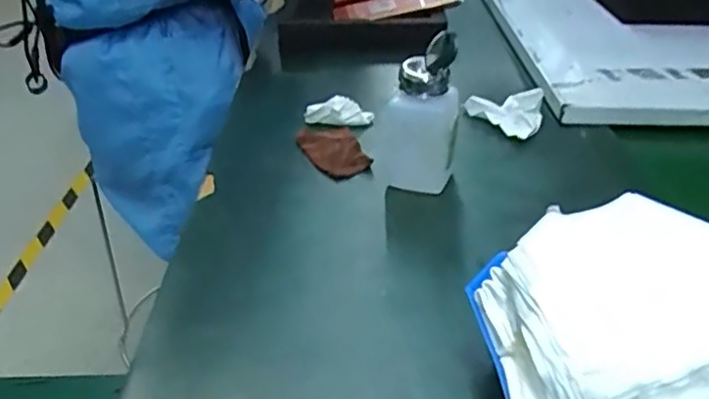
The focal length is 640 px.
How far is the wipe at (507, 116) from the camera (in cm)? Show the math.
Opposite edges: (463, 105), (544, 96)
Actual size ≈ 8.1 cm
Size in pixels = √((544 − 463)² + (105 − 96)²) = 81 px
Distance = focal length × actual size ÷ size in pixels = 640 × 8.1 ÷ 81 = 64.0 cm
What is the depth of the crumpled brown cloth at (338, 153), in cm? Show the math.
Opposite edges: (295, 137), (372, 162)
Actual size ≈ 7.5 cm
Size in pixels = √((372 − 295)² + (162 − 137)²) = 81 px
Distance = focal length × actual size ÷ size in pixels = 640 × 7.5 ÷ 81 = 59.3 cm
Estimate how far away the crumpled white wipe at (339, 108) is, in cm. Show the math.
Opposite edges: (304, 112), (374, 115)
Actual size ≈ 7.0 cm
Size in pixels = √((374 − 304)² + (115 − 112)²) = 70 px
Distance = focal length × actual size ÷ size in pixels = 640 × 7.0 ÷ 70 = 64.0 cm
